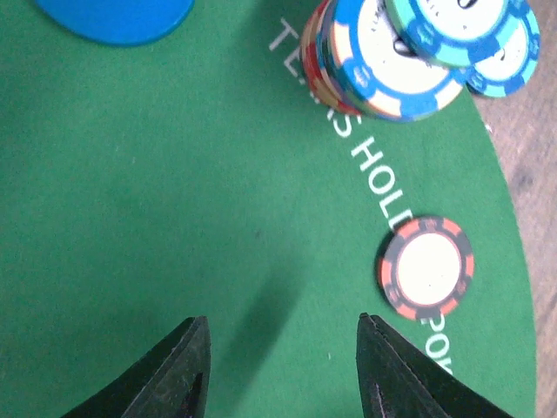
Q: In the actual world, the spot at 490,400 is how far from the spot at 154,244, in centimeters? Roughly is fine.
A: 15 cm
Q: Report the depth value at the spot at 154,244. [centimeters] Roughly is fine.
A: 11 cm
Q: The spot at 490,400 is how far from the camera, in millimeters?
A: 145 mm
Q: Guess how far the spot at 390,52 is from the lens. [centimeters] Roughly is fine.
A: 8 cm
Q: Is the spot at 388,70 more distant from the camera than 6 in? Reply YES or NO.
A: NO
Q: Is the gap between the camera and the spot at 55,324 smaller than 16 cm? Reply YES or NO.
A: YES
